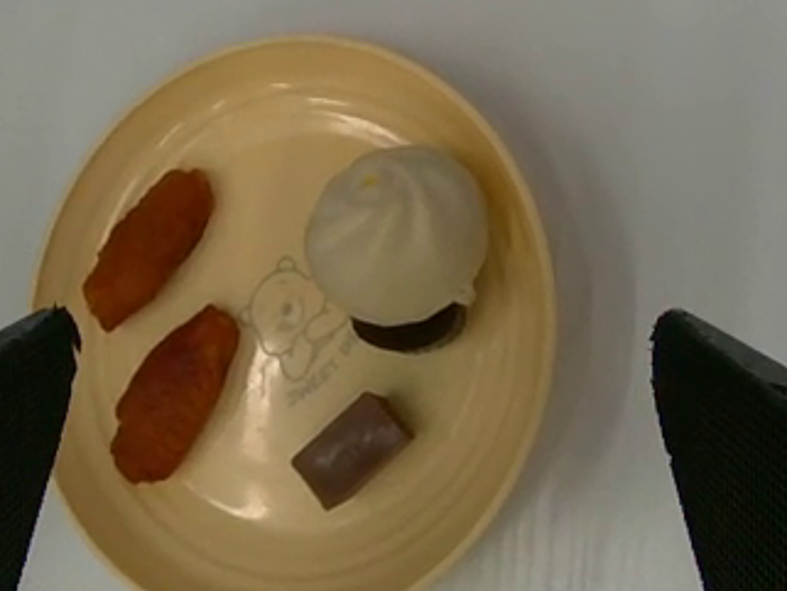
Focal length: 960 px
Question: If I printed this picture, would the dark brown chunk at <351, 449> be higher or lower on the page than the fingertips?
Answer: Lower.

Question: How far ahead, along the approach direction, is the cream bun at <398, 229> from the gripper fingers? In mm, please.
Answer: 93 millimeters.

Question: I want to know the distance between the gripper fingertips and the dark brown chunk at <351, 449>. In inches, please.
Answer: 6.5 inches.

